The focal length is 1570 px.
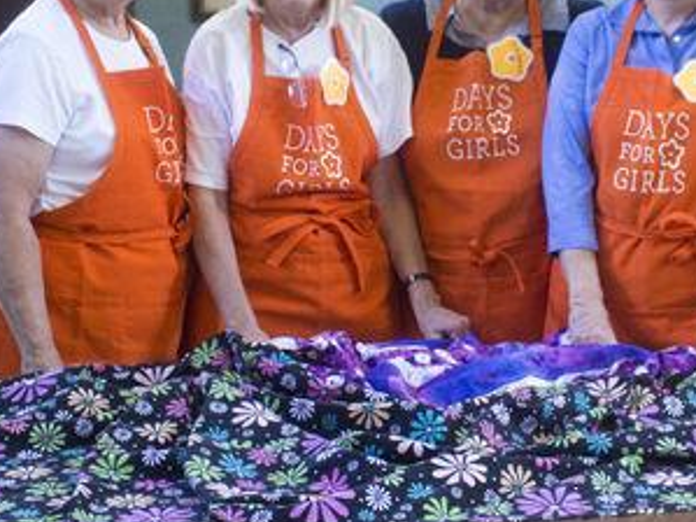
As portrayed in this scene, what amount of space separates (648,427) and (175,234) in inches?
40.0

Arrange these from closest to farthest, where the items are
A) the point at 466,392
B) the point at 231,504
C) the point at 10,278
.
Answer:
the point at 231,504 → the point at 466,392 → the point at 10,278

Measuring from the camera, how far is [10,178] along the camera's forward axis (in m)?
2.38

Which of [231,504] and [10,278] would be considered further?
[10,278]

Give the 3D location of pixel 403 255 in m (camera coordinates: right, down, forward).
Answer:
(0.10, -0.01, 2.67)

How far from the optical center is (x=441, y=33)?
270 cm

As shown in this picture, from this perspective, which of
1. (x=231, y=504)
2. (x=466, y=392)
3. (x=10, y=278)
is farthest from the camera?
(x=10, y=278)

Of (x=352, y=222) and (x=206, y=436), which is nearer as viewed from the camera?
(x=206, y=436)

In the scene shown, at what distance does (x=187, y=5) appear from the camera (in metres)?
7.34

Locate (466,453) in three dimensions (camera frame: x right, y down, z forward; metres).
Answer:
(0.13, 0.21, 1.71)

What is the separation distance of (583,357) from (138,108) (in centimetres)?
87

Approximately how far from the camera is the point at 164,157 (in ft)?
8.24

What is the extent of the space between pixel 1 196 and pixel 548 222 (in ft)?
2.91

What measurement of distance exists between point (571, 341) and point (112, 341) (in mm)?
725

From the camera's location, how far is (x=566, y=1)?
275 centimetres

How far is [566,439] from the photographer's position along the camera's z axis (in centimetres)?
176

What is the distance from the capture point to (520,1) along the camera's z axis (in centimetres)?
271

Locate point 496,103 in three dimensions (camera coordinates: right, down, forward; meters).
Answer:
(0.26, -0.27, 2.67)

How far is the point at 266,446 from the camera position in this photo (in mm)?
1740

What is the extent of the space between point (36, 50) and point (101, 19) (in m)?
0.16

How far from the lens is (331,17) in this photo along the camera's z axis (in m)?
2.58

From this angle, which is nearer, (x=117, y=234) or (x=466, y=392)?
(x=466, y=392)

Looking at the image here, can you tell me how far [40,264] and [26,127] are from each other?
0.71ft
